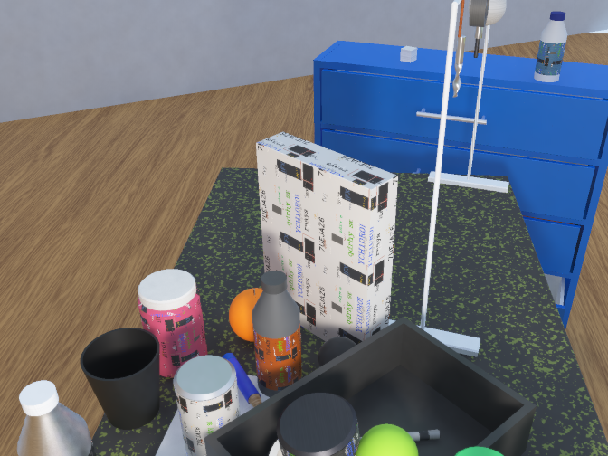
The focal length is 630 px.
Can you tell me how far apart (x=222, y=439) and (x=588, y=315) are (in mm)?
1579

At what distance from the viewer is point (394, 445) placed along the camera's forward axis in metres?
0.650

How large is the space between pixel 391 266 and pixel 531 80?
0.782 m

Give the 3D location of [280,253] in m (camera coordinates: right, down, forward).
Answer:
(-0.032, 0.036, 0.884)

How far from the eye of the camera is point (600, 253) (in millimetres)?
2197

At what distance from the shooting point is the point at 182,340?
803mm

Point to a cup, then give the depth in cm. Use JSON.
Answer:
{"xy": [122, 360], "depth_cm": 79.6}

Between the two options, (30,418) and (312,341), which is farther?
(312,341)

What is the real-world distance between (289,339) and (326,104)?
918mm

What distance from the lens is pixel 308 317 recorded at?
897 millimetres

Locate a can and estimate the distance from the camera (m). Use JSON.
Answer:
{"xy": [205, 399], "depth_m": 0.648}

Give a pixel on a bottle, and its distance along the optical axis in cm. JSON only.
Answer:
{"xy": [276, 336], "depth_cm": 74.7}

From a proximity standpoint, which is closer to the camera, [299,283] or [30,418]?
[30,418]

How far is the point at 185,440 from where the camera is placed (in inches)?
27.57

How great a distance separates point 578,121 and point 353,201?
0.843 meters

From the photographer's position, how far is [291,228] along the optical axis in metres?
0.842

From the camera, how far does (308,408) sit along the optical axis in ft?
2.201

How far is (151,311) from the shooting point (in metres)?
0.780

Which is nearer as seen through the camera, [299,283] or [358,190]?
[358,190]

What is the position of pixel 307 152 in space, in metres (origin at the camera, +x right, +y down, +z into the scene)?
(0.004, -0.095, 0.795)
